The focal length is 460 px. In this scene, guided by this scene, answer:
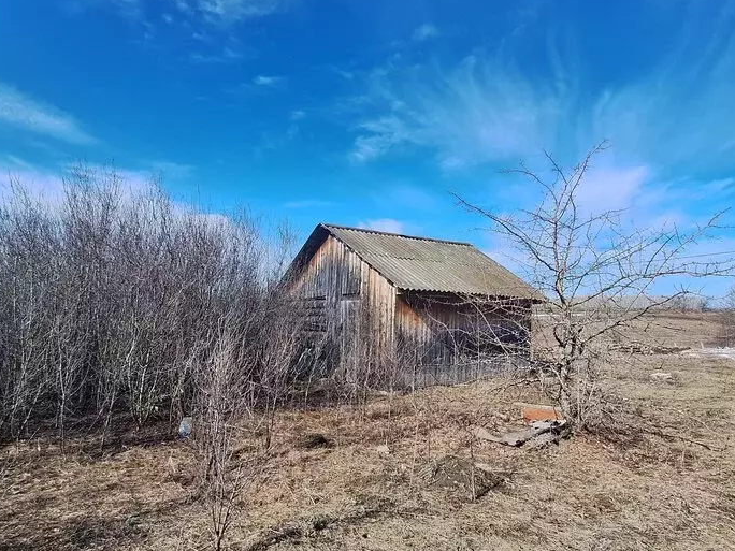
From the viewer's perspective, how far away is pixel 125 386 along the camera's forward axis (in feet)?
27.9

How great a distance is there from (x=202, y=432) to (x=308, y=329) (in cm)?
869

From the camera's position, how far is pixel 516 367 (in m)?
7.52

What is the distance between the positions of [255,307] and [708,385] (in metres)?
14.0

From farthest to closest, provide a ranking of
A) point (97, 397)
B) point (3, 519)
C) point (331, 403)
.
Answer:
point (331, 403) > point (97, 397) > point (3, 519)

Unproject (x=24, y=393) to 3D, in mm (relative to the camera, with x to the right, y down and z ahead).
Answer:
(-5156, 1802, 6691)

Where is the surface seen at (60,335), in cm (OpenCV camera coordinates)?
(-487, 99, 716)

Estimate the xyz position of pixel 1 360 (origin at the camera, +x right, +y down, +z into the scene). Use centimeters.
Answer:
(-599, 142, 734)

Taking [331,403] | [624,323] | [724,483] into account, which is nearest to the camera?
[724,483]

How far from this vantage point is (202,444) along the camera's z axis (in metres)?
5.55

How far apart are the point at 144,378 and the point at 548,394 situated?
7.13 meters

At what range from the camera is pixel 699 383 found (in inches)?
562

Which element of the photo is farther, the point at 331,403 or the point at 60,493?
the point at 331,403

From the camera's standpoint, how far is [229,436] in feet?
12.5

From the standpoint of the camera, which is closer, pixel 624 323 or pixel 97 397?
pixel 624 323

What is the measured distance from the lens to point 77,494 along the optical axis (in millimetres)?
4914

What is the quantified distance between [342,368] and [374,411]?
2.17m

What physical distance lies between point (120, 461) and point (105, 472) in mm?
468

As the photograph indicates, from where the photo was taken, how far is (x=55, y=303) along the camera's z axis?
7710mm

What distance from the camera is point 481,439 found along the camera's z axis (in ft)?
24.1

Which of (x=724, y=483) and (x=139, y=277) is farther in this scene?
(x=139, y=277)

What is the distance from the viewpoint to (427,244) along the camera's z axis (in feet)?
55.2

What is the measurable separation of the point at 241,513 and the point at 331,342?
28.7 ft
